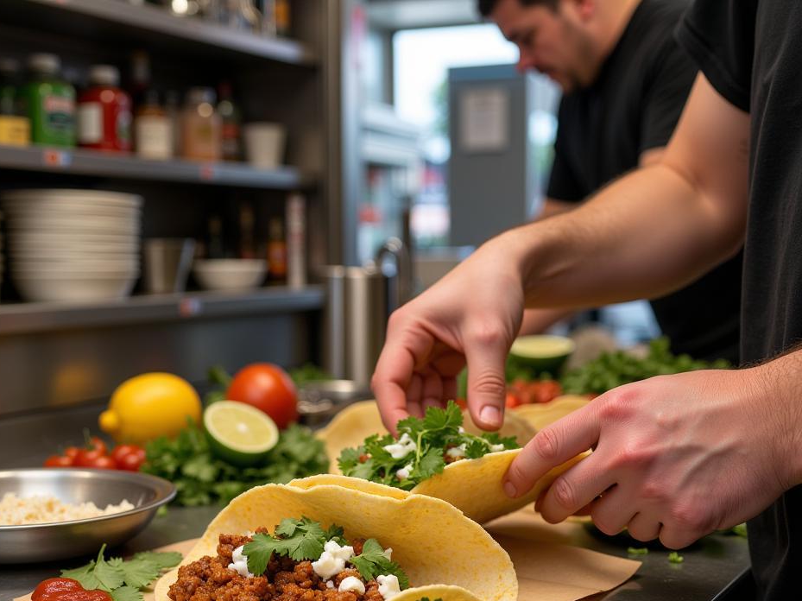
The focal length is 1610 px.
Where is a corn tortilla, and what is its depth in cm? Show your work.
Position in the image: (383, 518)
Edge pixels: (158, 582), (508, 555)
Apparent span = sqrt((508 - 158)^2 + (582 - 555)^2) = 351 px
True span: about 15.1 cm
Distance = focal length * true span / apparent span = 1610 * 15.1 / 351 = 69.3 cm
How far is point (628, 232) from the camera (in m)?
0.86
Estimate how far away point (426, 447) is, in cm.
74.1
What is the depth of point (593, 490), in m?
0.69
